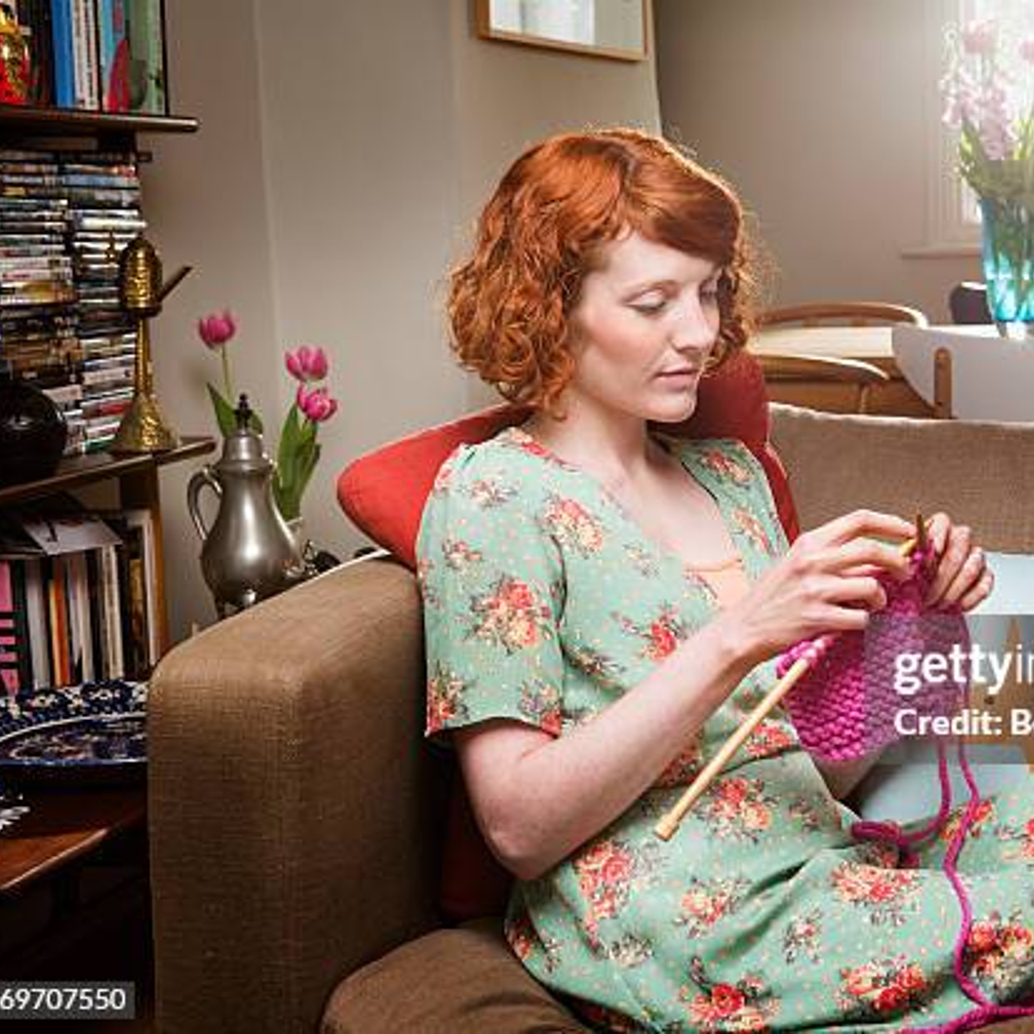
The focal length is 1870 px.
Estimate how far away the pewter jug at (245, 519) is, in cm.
275.8
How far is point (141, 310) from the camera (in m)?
2.729
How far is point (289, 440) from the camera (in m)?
3.172
